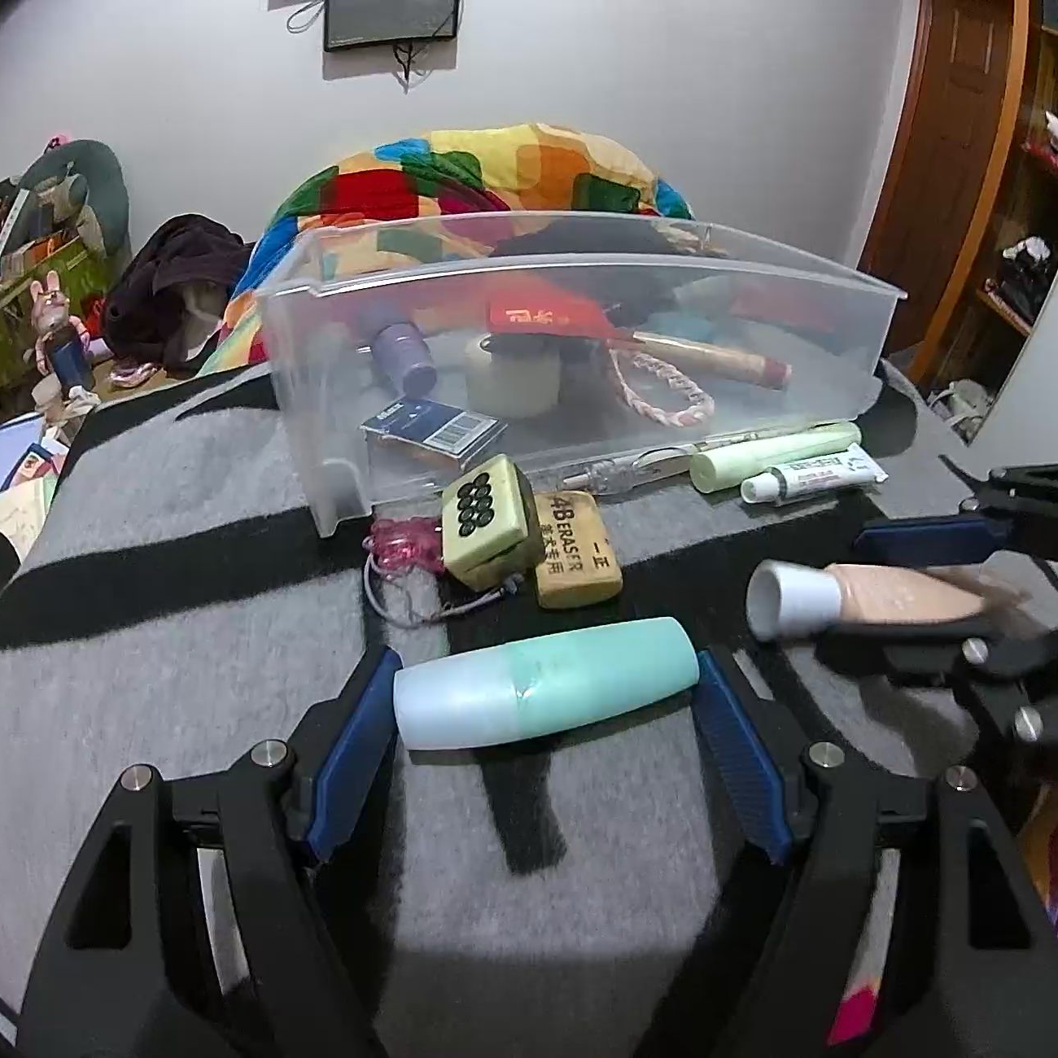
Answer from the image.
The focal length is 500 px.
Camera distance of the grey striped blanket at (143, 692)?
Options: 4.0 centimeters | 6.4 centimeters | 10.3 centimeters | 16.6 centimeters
10.3 centimeters
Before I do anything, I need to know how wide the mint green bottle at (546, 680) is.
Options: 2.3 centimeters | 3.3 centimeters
2.3 centimeters
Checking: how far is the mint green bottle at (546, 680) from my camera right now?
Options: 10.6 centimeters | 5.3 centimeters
10.6 centimeters
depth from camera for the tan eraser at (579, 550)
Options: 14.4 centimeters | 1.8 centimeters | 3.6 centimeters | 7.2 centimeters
14.4 centimeters
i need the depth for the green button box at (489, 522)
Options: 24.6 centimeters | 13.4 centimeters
13.4 centimeters
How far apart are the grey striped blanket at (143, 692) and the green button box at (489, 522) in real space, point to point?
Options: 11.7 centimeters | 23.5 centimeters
11.7 centimeters
